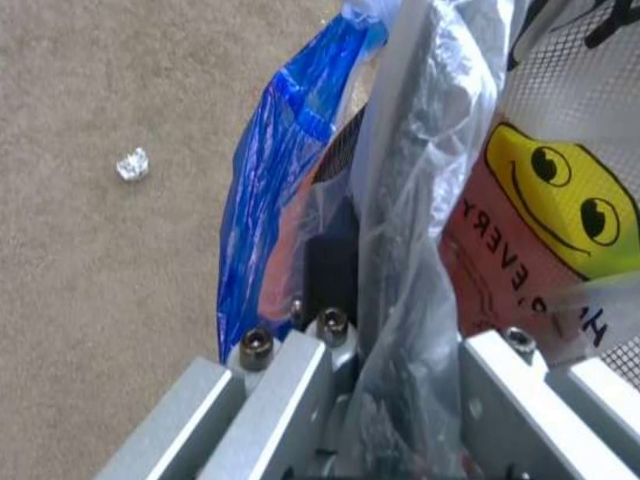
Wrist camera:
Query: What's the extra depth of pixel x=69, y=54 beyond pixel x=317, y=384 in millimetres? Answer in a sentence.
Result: The distance from the camera to pixel x=69, y=54 exceeds that to pixel x=317, y=384 by 355 mm.
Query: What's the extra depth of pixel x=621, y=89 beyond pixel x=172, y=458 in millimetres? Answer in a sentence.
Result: The distance from the camera to pixel x=621, y=89 exceeds that to pixel x=172, y=458 by 80 mm.
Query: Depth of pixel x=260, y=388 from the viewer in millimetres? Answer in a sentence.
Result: Along the camera's viewing axis, pixel x=260, y=388 is 78 mm out.
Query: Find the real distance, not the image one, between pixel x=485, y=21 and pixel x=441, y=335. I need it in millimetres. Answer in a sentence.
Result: The distance from pixel x=485, y=21 to pixel x=441, y=335 is 57 mm.
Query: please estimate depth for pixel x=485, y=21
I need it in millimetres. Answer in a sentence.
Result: The distance from the camera to pixel x=485, y=21 is 90 mm.
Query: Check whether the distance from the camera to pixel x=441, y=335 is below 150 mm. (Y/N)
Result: Y
